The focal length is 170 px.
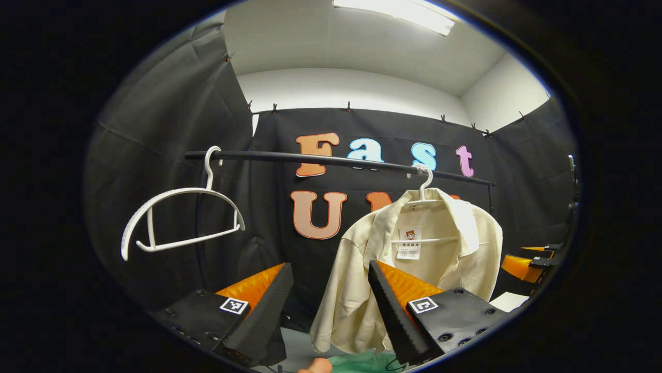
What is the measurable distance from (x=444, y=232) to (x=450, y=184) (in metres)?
0.777

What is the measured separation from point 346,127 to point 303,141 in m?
0.292

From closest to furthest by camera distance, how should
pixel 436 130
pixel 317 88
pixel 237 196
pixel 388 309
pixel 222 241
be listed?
pixel 388 309
pixel 222 241
pixel 237 196
pixel 436 130
pixel 317 88

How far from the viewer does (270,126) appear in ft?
3.446

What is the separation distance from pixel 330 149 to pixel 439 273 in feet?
2.893

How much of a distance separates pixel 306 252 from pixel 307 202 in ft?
1.106

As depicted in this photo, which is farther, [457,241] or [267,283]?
[457,241]

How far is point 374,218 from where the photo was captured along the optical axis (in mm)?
351

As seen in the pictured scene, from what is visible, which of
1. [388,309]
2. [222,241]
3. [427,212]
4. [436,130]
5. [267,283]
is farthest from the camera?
[436,130]

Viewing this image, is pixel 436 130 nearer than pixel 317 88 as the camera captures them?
Yes

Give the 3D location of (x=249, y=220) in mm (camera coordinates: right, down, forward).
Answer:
(-466, 210, 865)

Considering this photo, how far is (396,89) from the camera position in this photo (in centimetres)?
142.2

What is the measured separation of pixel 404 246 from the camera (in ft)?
1.033

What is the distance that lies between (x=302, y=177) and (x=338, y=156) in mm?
250

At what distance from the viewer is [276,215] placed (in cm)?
96.1

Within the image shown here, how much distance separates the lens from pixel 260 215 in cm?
91.0

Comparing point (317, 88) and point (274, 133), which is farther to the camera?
point (317, 88)

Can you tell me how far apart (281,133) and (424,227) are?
3.371ft

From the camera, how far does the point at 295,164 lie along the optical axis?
940 millimetres

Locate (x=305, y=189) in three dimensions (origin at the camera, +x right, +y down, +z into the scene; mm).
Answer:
(-138, 5, 924)

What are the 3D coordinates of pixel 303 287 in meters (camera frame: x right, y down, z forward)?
(-0.175, 0.736, 0.901)

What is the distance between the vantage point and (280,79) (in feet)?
4.561

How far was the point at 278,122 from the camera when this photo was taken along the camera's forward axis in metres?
1.056
